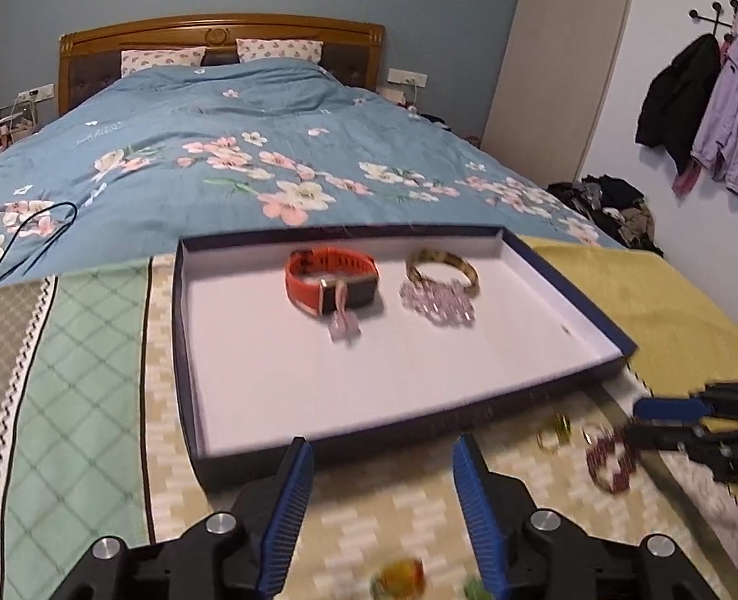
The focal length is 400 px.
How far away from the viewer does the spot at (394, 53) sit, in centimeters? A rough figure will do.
211 centimeters
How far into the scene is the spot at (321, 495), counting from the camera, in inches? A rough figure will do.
6 inches
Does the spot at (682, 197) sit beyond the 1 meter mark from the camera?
yep
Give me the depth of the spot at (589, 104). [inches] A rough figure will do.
68 inches
